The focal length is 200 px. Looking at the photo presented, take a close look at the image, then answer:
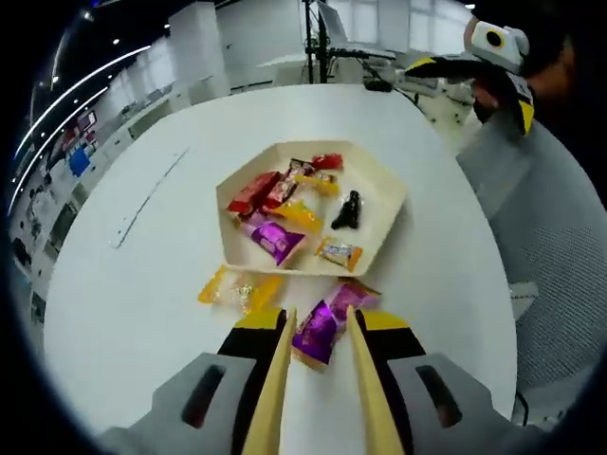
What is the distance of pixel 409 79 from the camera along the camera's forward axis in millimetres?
1967

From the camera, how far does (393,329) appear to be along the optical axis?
7.8 centimetres

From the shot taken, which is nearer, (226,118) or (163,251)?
(163,251)

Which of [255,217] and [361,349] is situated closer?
[361,349]

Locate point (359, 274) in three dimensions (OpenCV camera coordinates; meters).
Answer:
(0.032, 0.037, 0.147)

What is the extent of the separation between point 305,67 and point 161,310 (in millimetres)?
2173

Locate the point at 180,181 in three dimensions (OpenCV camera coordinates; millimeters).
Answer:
(-255, -81, 303)

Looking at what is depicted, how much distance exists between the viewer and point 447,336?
133 mm

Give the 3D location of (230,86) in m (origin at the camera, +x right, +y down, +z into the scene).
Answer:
(-2.092, -3.319, 3.635)

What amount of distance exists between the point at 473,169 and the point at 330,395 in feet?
1.23

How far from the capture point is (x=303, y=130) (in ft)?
1.20

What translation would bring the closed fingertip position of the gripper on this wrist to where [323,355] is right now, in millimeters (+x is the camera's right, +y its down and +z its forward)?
(7, 47, 3)

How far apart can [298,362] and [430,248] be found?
0.559 ft

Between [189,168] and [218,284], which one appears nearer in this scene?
[218,284]

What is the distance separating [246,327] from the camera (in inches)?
3.19

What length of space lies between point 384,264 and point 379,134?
26.8cm

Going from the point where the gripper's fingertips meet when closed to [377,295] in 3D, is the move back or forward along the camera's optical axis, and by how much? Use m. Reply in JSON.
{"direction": "forward", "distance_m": 0.036}

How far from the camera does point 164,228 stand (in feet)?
0.77

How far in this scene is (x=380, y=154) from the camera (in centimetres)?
29.9

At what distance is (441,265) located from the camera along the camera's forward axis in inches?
6.96

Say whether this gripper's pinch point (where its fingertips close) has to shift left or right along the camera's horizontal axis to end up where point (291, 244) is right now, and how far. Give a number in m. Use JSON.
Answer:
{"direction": "left", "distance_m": 0.022}

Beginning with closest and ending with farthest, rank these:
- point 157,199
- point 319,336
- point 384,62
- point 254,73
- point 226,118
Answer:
point 319,336 → point 157,199 → point 226,118 → point 384,62 → point 254,73

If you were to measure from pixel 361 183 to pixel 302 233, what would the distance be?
0.11 m

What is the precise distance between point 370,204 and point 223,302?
186mm

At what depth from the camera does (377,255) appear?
0.630 feet

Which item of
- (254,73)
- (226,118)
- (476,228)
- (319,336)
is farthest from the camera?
(254,73)

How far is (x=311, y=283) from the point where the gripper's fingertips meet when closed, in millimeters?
55
